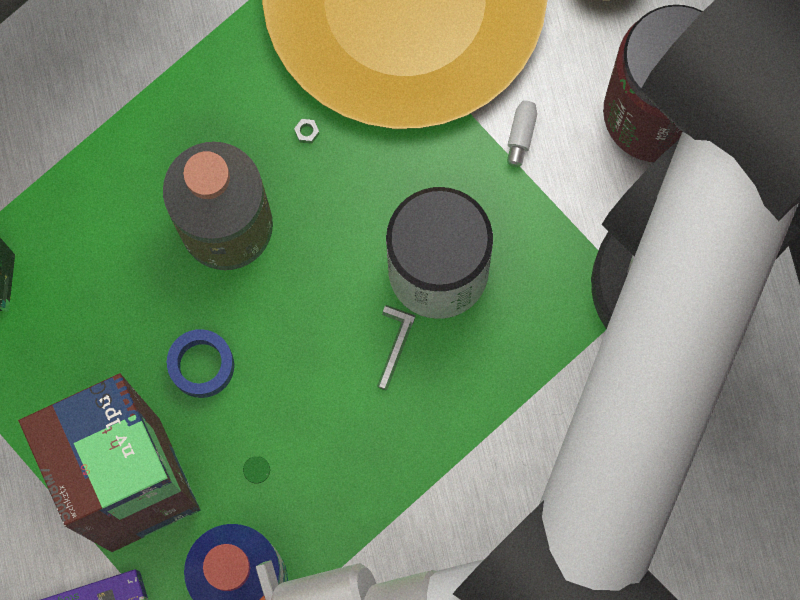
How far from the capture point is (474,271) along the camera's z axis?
4.862 ft

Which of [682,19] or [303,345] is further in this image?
[303,345]

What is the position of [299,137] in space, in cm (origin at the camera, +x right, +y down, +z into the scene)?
(-7.5, -12.1, 160.6)

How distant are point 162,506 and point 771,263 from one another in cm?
52.4

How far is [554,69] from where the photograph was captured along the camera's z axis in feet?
5.325

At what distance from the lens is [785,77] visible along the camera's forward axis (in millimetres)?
1040

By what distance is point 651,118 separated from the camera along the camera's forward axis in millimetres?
1498

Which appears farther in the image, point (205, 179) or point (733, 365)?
point (733, 365)

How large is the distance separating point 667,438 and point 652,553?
0.079 metres

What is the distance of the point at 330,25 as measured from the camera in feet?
5.338

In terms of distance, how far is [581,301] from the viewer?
158.8 centimetres

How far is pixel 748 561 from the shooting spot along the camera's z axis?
1.550 m

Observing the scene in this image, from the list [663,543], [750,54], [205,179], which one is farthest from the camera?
[663,543]

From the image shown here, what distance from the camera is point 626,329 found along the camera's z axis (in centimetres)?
111.3

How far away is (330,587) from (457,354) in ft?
1.296

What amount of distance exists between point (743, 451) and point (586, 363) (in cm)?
13.0

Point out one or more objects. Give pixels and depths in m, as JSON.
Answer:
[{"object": "hex key", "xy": [397, 343], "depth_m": 1.576}]

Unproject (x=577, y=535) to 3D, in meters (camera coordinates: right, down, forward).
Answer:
(0.094, 0.125, 1.142)
